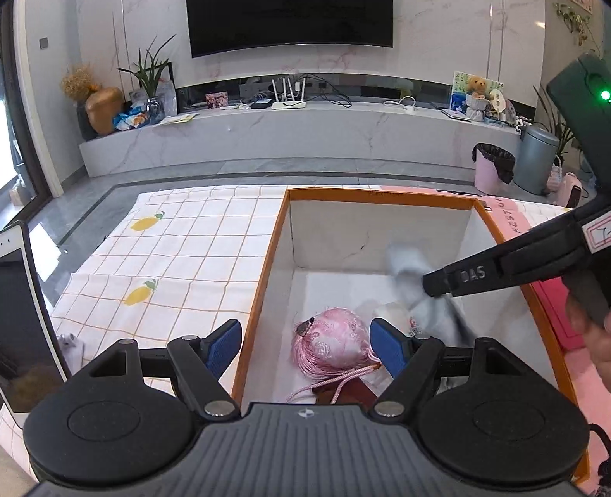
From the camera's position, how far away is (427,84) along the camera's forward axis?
1.522m

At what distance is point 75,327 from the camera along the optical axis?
0.291 m

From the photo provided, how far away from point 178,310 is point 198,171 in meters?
1.494

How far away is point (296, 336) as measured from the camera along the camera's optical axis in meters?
0.269

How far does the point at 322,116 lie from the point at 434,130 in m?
0.651

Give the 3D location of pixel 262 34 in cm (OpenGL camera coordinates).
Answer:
(-24.8, 122.5, -131.6)

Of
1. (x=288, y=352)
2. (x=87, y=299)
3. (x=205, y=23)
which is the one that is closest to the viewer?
(x=288, y=352)

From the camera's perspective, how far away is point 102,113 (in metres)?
1.486

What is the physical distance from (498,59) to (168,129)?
2.198 meters

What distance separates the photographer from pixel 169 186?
59.24 inches

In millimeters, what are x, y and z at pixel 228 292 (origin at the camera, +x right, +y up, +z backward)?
(-93, -53, -339)

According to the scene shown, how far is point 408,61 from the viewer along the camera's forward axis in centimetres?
141.7

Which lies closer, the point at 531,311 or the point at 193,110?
the point at 531,311

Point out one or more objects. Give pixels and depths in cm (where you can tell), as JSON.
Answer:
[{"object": "orange-rimmed cardboard box", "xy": [265, 268], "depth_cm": 21.4}, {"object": "white packet", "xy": [393, 312]}, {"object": "pink patterned pouch", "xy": [335, 345], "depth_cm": 24.7}, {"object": "grey cloth", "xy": [408, 276]}, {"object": "tablet", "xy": [17, 326]}, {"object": "lemon-print checked tablecloth", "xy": [180, 245], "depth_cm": 41.5}]

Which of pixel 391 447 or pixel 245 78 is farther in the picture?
pixel 245 78

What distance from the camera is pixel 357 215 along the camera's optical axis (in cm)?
30.7

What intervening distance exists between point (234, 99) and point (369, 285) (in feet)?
5.812

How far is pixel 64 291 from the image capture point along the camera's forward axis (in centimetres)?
34.1
